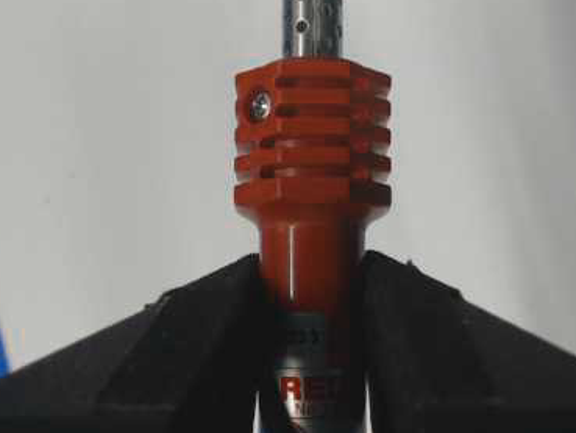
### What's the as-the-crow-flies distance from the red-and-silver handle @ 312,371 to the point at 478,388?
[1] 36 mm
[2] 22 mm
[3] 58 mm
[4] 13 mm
[3]

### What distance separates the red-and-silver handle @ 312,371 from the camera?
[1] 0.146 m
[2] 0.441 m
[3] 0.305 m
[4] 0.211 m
[1]

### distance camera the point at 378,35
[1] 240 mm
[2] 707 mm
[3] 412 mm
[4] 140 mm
[1]

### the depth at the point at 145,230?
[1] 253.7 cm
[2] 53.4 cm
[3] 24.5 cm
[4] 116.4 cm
[3]

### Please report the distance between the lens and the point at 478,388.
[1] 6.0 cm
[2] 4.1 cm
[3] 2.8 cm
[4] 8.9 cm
[4]

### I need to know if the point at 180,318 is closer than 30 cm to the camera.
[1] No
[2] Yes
[2]

